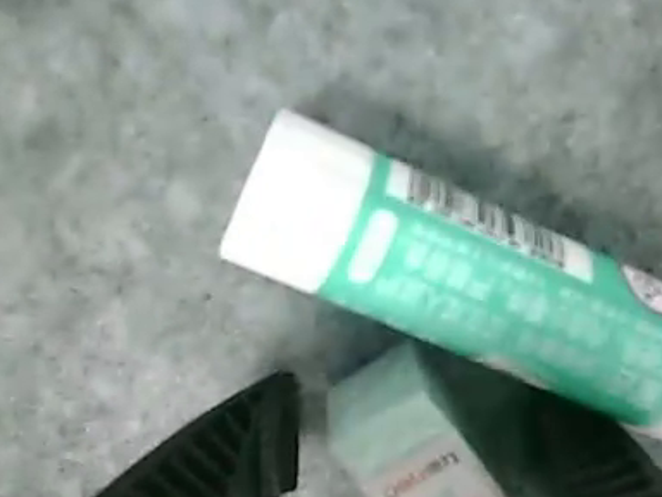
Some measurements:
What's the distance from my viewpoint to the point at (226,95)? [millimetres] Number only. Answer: 113
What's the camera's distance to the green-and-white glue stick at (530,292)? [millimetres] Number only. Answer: 98
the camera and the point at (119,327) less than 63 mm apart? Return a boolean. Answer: false
